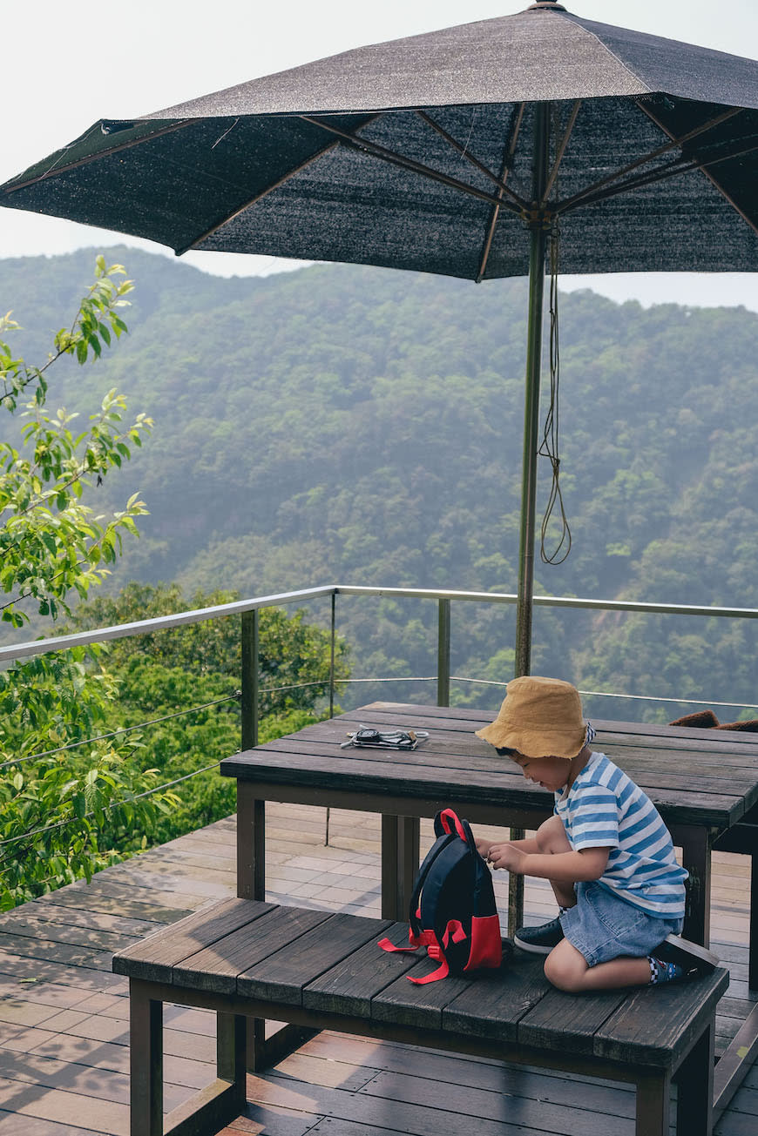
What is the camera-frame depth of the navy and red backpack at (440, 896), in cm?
189.8
